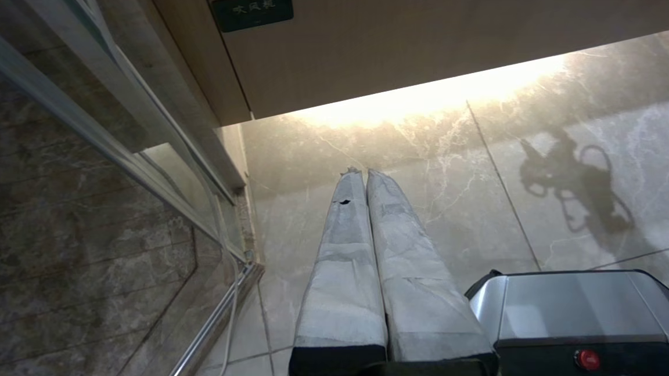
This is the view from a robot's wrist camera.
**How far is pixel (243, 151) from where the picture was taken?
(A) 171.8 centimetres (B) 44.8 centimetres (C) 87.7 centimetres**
(C)

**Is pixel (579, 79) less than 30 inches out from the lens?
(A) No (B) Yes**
(A)

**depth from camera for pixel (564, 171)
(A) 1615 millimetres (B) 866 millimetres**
(B)

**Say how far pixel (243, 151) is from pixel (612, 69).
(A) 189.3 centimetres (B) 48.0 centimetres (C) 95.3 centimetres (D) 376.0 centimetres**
(C)

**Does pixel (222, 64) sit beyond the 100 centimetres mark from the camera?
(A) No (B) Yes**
(A)

